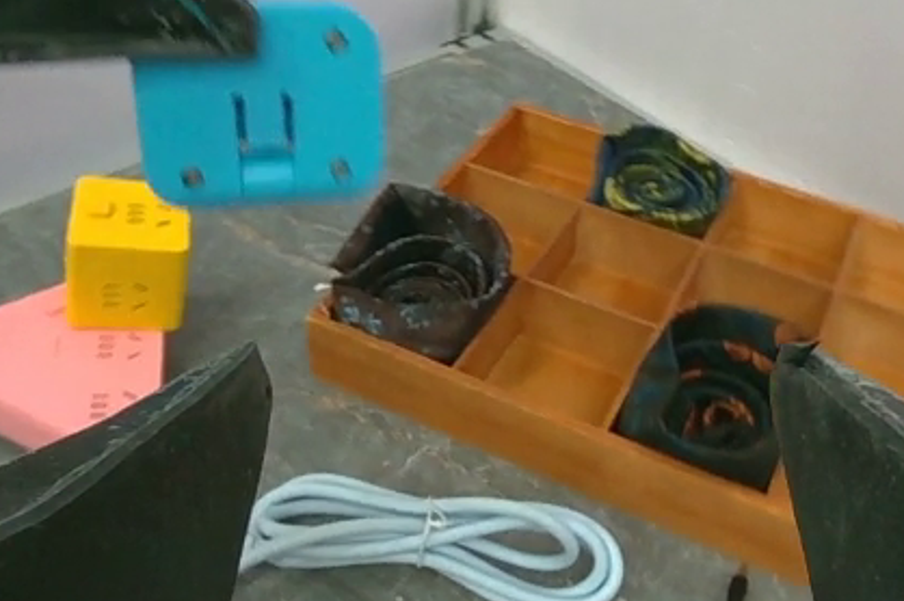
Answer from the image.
Operator: Is the pink triangular power strip closest to the left or right edge of the photo?
A. left B. right
Robot: A
Operator: A lid slides in horizontally and hides the pink triangular power strip only after hiding the blue adapter block at (x=262, y=128). From which side of the image does it enter: right or left?
A. right B. left
Robot: A
Operator: Hit the yellow cube at (x=130, y=230) from its left side, as seen in the image: would it move toward the picture's middle?
A. no B. yes
Robot: B
Operator: If a depth cutoff kept only the closer of the blue adapter block at (x=262, y=128) and the yellow cube at (x=130, y=230), would the blue adapter block at (x=262, y=128) be cut out?
A. no B. yes
Robot: A
